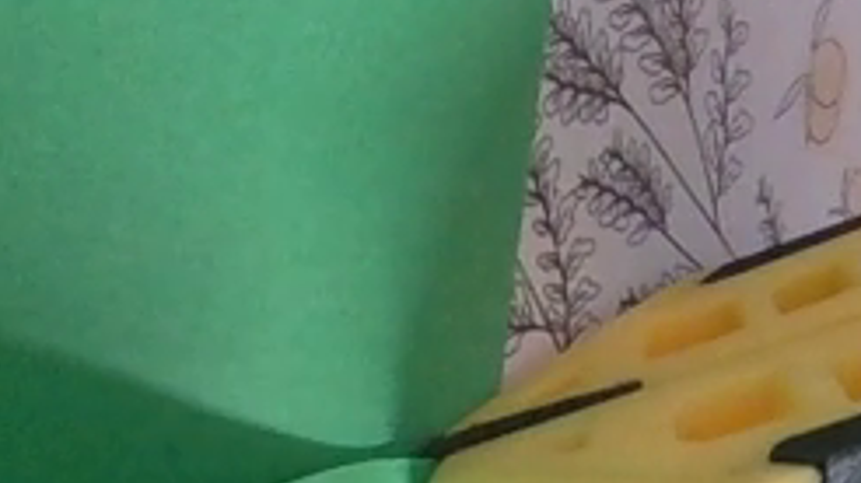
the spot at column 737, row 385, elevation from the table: 3 cm
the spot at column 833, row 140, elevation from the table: 0 cm
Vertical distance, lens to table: 9 cm
